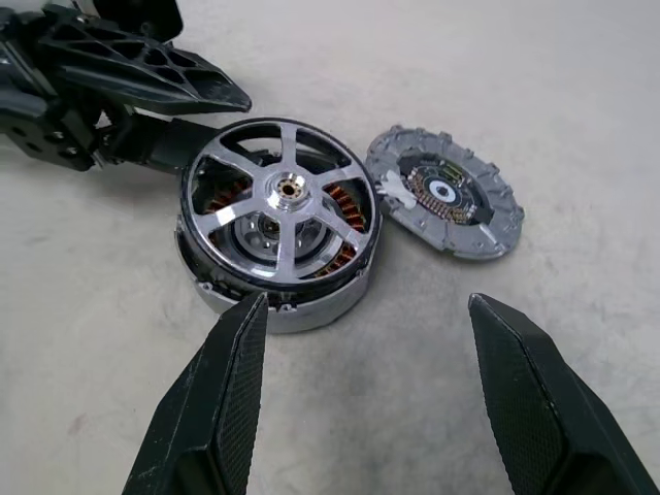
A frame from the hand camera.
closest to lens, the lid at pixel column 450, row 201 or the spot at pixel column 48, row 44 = spot at pixel column 48, row 44
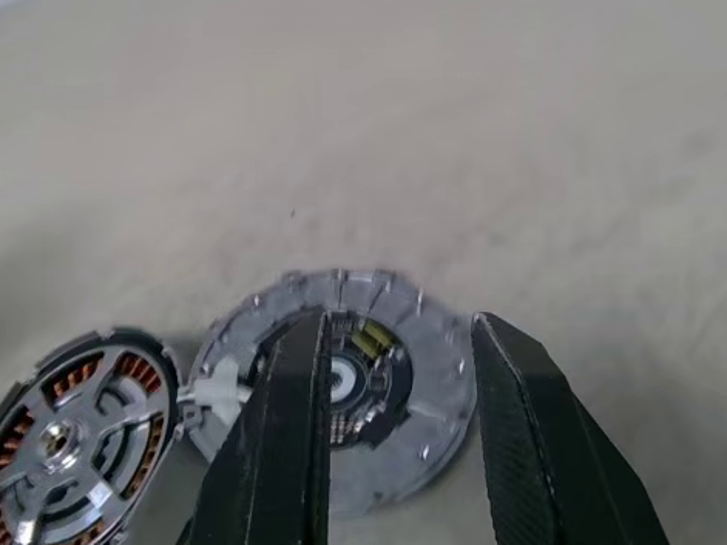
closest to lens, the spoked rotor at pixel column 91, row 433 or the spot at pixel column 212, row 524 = spot at pixel column 212, row 524
